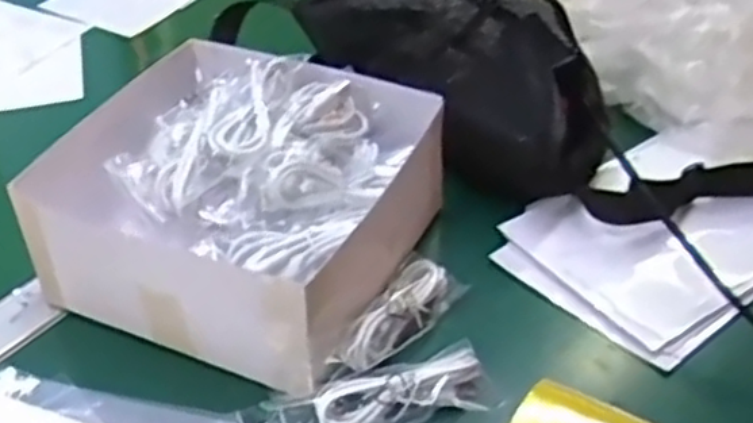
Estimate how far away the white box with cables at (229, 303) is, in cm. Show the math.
Opposite edges: (47, 149), (390, 279)
True size ≈ 23.9 cm
Size in the image = √((390 - 47)² + (279 - 149)²) = 367 px
Focal length ≈ 880 px
Distance = focal length × true size / size in the image = 880 × 23.9 / 367 = 57.3 cm
